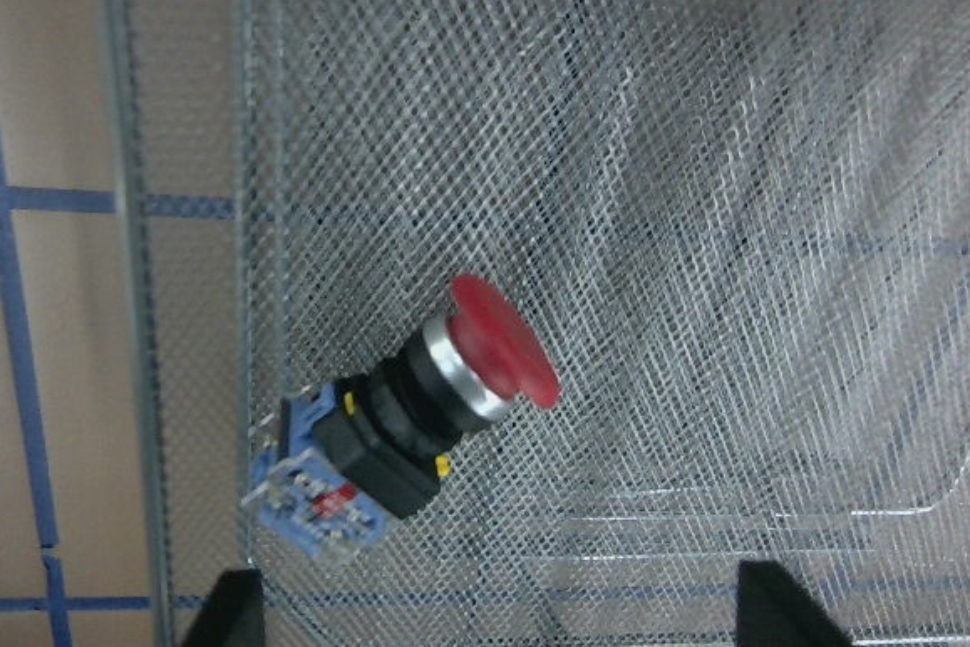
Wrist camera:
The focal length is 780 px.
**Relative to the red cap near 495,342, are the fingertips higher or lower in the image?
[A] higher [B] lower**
B

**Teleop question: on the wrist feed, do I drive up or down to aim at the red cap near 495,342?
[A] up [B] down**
A

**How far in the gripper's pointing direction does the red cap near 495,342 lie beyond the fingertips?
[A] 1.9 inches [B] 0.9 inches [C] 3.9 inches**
A

